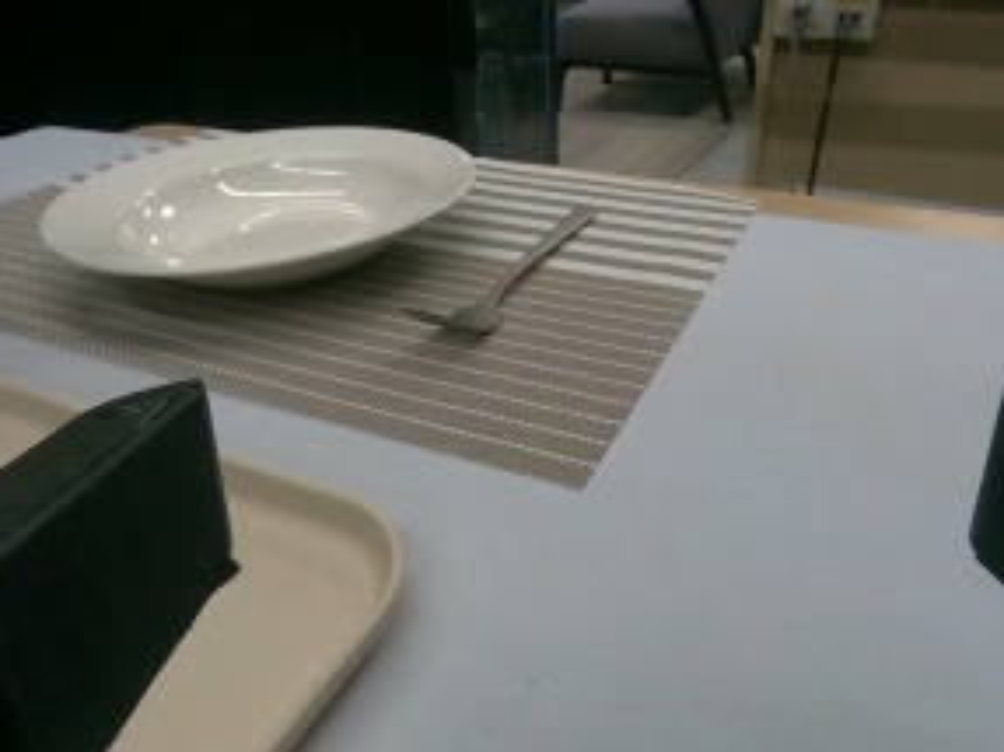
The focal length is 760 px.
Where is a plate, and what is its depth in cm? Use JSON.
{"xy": [260, 197], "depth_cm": 44.6}
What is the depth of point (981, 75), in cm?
128.9
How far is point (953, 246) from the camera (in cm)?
39.1
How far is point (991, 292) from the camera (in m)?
0.348
